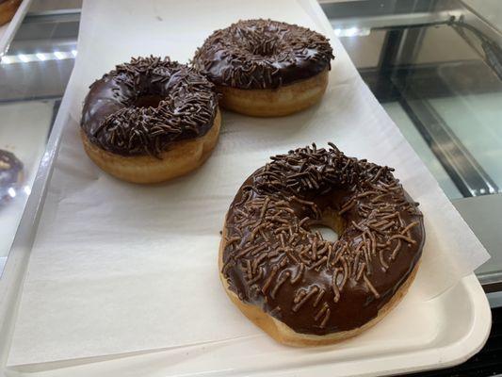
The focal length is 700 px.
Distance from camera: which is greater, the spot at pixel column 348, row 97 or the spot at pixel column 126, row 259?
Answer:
The spot at pixel column 348, row 97
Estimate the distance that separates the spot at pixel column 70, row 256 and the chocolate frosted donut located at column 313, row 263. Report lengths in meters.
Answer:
0.118 metres
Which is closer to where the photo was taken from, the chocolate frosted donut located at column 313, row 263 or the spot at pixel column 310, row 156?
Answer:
The chocolate frosted donut located at column 313, row 263
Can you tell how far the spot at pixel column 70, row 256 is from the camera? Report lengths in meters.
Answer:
0.337 metres
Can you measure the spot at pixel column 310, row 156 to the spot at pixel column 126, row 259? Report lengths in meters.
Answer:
0.103 metres
